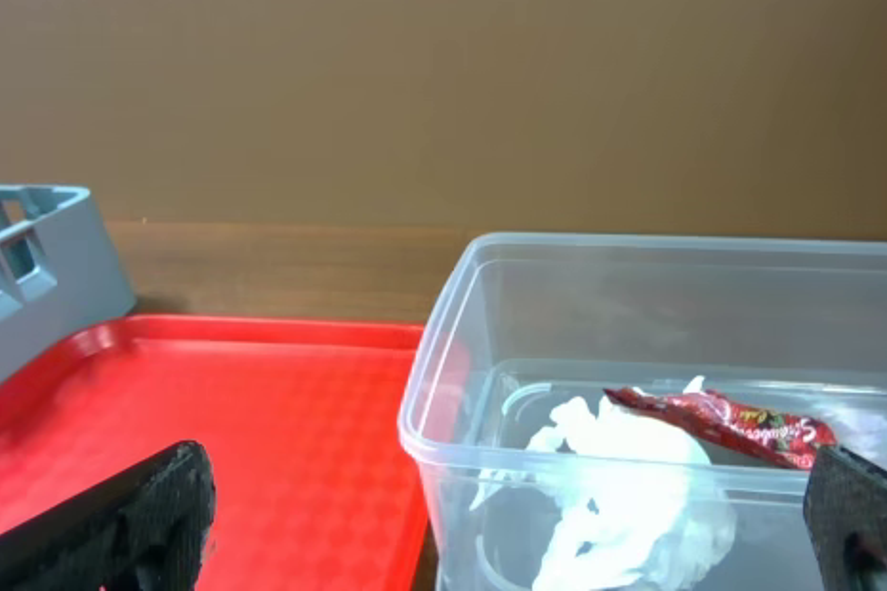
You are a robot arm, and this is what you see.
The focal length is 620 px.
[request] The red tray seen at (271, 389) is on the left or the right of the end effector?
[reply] left
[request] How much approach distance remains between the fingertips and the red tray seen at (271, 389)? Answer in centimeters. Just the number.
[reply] 25.3
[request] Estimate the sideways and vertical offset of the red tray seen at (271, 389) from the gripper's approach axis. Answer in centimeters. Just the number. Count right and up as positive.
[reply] -15.6, -18.1
